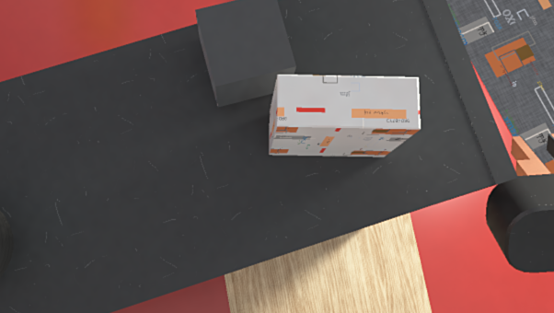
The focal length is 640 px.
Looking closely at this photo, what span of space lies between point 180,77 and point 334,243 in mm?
519

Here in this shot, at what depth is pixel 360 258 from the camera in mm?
872

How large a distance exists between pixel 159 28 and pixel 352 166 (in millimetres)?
586

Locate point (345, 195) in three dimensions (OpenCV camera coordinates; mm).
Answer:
(42, 24, 395)

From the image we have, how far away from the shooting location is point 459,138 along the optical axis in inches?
15.96

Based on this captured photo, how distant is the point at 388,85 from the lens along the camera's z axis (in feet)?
1.059

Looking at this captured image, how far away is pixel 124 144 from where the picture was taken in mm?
392

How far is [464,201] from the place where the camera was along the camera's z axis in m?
0.895

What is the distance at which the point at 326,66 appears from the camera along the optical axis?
16.07 inches

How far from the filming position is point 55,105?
1.290ft

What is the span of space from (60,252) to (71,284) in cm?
2.0

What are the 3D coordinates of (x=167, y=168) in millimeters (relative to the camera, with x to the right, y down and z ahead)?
(-67, 8, 391)

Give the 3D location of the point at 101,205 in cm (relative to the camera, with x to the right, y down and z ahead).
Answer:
(-10.5, 3.0, 38.5)

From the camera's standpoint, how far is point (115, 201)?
0.386 meters

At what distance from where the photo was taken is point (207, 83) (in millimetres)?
402
